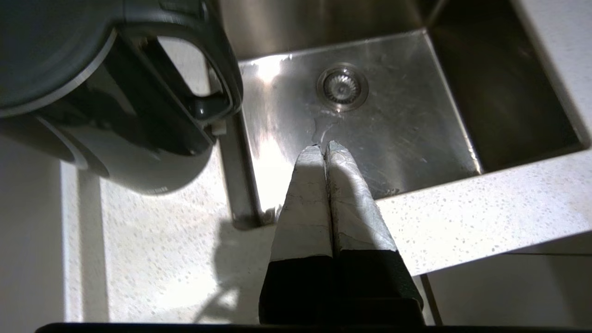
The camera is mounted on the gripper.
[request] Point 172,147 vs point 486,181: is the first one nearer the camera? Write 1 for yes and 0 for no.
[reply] 1
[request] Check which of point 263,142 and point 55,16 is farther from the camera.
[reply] Seen from the camera, of point 263,142 and point 55,16 the further one is point 263,142.
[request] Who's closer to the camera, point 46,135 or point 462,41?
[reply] Measured from the camera, the closer of point 46,135 and point 462,41 is point 46,135.
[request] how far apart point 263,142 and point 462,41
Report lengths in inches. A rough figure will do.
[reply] In the real scene, point 263,142 and point 462,41 are separated by 18 inches, point to point.
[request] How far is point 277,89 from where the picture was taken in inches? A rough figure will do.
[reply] From the viewpoint of this photo, point 277,89 is 27 inches away.
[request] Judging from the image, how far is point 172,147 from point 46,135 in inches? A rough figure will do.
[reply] Point 172,147 and point 46,135 are 4 inches apart.
